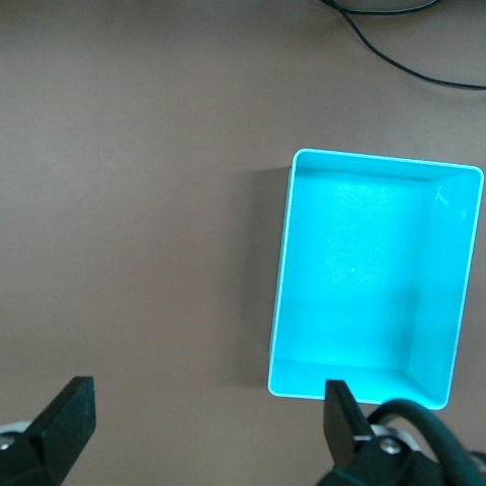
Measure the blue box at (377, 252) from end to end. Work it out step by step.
Physical size ≈ 31.8 cm
Opposite edges: (361, 401), (388, 158)
Apparent size = sqrt((388 - 361)^2 + (401 - 158)^2) = 244 px
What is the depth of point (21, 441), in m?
0.106
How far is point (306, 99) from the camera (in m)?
0.571
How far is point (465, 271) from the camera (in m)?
0.501
